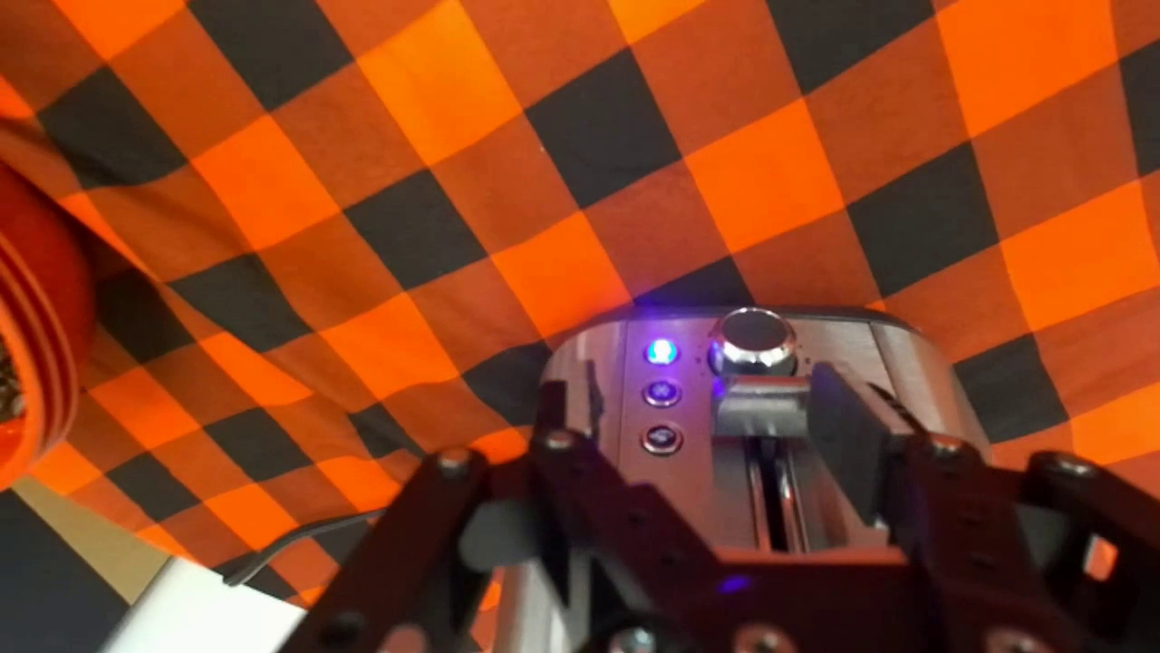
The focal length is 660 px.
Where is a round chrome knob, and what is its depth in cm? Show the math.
Position in the image: (755, 341)
Opposite edges: (710, 341), (795, 341)
Size in pixels = 795 - 710 = 85 px
True size ≈ 2.4 cm
Distance from the camera = focal length · true size / size in pixels = 660 · 2.4 / 85 = 18.6 cm
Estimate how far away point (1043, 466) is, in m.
0.117
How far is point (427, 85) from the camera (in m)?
0.223
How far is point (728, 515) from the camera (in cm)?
16.9
